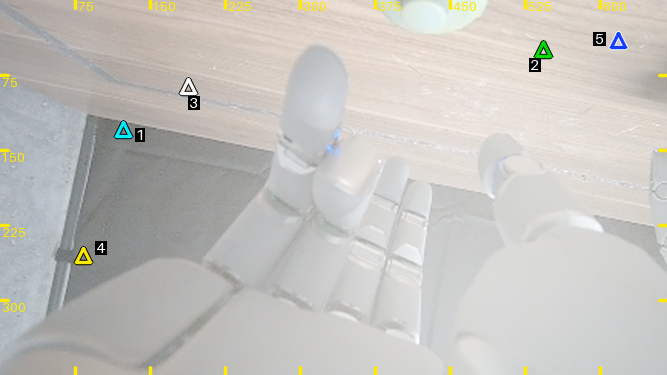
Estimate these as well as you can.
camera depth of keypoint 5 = 20.3 cm
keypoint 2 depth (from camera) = 22.9 cm
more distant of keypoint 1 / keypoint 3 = keypoint 1
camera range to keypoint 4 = 77.5 cm
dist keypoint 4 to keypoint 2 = 88.3 cm
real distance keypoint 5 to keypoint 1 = 83.5 cm
